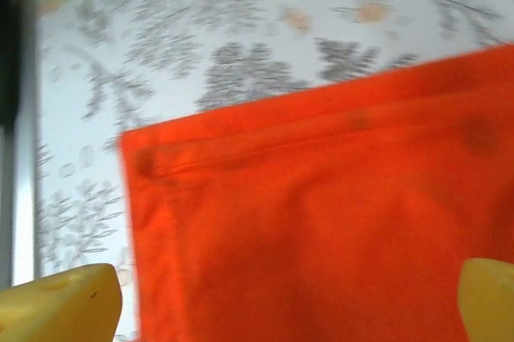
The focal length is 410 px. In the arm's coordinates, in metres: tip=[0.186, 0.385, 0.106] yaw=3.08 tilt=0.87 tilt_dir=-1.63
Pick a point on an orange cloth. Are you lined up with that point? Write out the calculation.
Orange cloth: at (308, 223)
Where the gripper would land if lowered straight down: (289, 295)
Error right in the picture ≈ 0.009 m
Error up in the picture ≈ 0.029 m
Picture right, in the arm's axes = (cos(yaw), sin(yaw)) = (cos(3.08), sin(3.08)) = (-0.998, 0.062)
Picture up, in the arm's axes = (-sin(yaw), cos(yaw)) = (-0.062, -0.998)
Move = error right × picture right + error up × picture up = 0.009 × (-0.998, 0.062) + 0.029 × (-0.062, -0.998) = (-0.011, -0.028) m
Target = tip + move = (0.186, 0.385) + (-0.011, -0.028) = (0.175, 0.357) m
Distance to move = √((-0.011)² + (-0.028)²) = 0.030 m
Lined up (within 0.02 m)? 0.030 ≥ 0.02, so no
